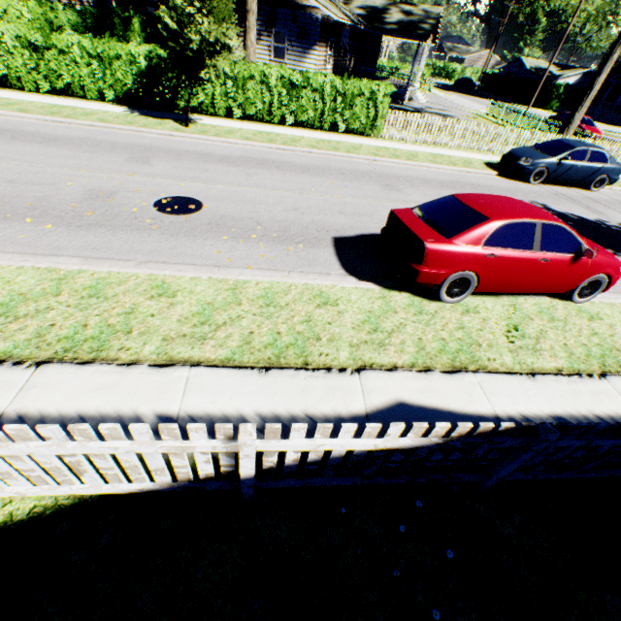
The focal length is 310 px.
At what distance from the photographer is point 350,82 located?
14297 millimetres

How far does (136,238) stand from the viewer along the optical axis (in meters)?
6.29

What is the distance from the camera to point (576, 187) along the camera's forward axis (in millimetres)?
14008

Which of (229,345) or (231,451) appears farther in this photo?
(229,345)

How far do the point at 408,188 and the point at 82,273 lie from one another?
32.2 feet

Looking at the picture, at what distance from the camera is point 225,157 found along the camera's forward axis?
1070 cm

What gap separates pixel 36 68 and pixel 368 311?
17.9 metres

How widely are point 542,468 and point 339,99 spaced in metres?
16.2

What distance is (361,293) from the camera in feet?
18.7

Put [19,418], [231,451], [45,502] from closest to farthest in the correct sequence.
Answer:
[231,451] < [45,502] < [19,418]

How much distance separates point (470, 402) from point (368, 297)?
7.69 feet

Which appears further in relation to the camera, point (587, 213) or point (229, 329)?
point (587, 213)

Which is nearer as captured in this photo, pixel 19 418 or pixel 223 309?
pixel 19 418

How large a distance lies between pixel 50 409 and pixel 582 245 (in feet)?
27.7

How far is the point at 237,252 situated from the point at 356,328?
3.03 meters

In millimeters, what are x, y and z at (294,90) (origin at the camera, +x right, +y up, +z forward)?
(-736, 10108, 14281)

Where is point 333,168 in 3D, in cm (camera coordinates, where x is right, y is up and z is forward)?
(84, 522, 1141)

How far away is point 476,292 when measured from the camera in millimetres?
6242

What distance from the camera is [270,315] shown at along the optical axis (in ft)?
16.2

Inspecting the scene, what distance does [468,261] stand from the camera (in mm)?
5270

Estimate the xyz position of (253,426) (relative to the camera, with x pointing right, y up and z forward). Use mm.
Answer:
(-419, -856, 2293)

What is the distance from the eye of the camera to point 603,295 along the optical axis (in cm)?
706

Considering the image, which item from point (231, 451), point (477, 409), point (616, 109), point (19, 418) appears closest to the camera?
point (231, 451)
